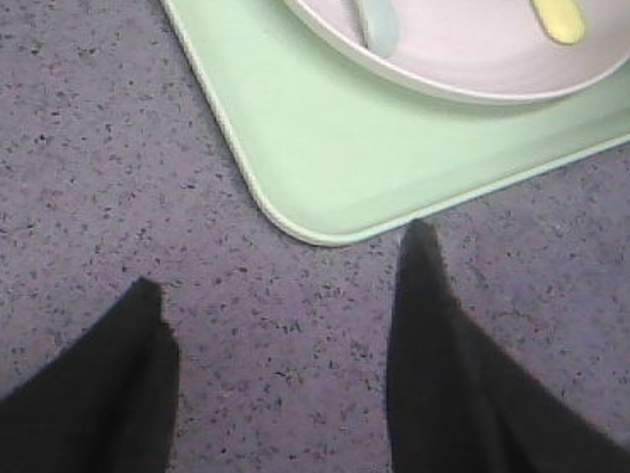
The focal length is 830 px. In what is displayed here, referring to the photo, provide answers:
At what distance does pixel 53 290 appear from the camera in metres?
0.304

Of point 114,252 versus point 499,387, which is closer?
point 499,387

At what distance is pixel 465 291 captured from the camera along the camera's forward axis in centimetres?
35.4

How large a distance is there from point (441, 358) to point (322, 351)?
0.221 m

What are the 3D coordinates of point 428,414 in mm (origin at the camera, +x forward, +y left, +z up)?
(110, -14, -22)

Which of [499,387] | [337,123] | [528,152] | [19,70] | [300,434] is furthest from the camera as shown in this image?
[528,152]

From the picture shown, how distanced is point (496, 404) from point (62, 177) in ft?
0.858

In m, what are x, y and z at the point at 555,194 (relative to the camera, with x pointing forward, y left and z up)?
(0.389, -0.111, 0.020)

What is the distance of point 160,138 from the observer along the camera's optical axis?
1.115 ft

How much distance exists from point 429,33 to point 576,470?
343 mm

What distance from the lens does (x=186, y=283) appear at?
32.0 centimetres

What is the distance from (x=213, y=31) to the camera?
0.364 meters

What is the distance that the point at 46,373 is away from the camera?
9.4 centimetres

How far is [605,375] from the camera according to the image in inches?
14.13

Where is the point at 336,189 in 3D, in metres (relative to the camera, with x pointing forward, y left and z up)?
(0.352, -0.009, 0.020)

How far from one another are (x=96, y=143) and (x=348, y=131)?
0.355 ft

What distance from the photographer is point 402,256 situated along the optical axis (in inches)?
5.52

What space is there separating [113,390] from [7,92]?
0.874 feet

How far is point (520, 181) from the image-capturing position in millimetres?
375

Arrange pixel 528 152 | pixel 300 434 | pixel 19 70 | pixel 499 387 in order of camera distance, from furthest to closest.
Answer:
pixel 528 152
pixel 19 70
pixel 300 434
pixel 499 387

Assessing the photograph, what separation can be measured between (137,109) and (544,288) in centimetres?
18.9

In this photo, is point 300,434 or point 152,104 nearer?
point 300,434

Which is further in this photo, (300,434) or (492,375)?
(300,434)
